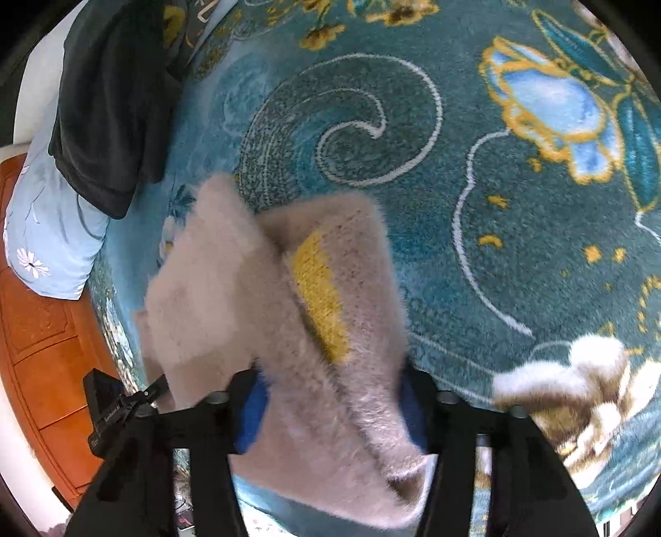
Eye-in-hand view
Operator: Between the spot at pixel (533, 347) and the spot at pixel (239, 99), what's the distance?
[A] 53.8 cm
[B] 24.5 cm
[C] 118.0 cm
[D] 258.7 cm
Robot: [B]
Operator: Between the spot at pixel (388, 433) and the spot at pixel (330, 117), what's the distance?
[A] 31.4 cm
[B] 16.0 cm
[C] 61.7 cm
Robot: [B]
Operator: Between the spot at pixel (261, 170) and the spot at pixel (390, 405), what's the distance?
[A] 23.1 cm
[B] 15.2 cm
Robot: [B]
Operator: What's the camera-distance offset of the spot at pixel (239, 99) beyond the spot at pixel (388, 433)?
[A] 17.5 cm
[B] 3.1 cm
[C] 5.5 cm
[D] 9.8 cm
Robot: [C]
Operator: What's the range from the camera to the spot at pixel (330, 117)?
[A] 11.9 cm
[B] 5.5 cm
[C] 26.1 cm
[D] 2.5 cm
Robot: [A]
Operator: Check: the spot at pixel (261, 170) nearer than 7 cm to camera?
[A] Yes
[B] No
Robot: [B]
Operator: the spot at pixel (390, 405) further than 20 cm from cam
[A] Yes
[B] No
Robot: [B]
